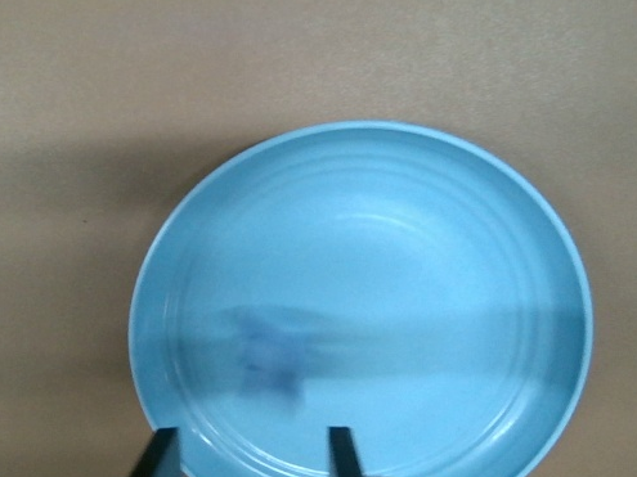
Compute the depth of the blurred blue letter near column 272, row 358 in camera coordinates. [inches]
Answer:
Around 9.1 in
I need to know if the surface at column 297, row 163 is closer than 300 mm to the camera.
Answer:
Yes
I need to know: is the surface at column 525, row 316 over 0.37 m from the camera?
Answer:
No
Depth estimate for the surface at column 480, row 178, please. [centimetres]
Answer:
Around 20.8 cm
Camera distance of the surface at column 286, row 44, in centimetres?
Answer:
Around 21.0 cm
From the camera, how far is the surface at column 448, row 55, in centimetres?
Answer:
Around 21.2 cm
